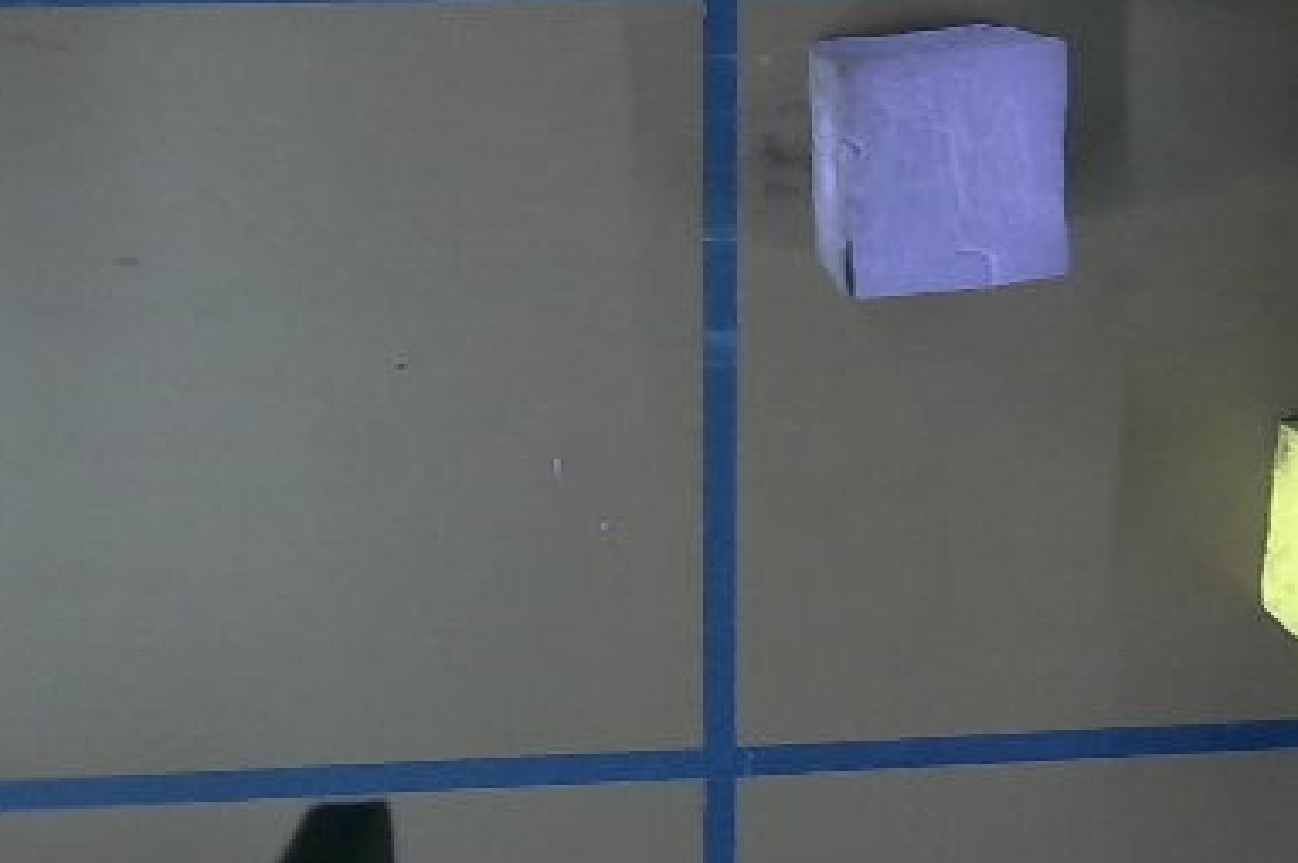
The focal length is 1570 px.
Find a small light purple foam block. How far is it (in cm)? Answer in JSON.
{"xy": [936, 124], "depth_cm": 39.2}
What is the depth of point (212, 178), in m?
0.439
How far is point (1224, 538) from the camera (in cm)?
48.8
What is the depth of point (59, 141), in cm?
43.3
